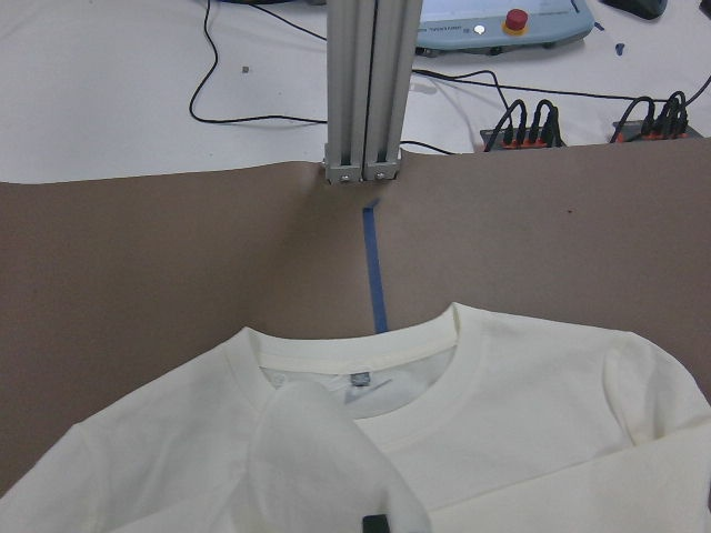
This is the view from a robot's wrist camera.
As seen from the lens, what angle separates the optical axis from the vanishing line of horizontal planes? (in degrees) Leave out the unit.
60
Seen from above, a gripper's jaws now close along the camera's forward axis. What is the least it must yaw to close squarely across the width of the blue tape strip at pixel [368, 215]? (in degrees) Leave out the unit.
88
